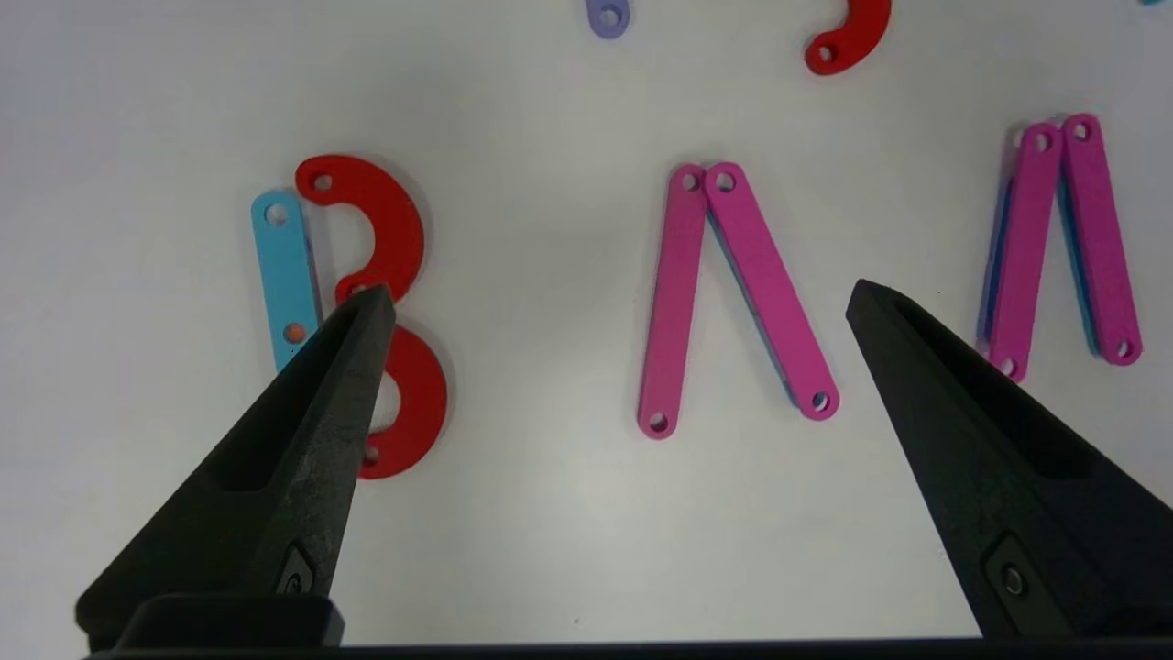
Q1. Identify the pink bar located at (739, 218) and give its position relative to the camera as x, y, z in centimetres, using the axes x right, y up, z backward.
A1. (7.5, 5.0, -27.8)

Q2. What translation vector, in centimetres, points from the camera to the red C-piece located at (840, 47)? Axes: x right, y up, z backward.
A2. (12.5, 13.4, -28.2)

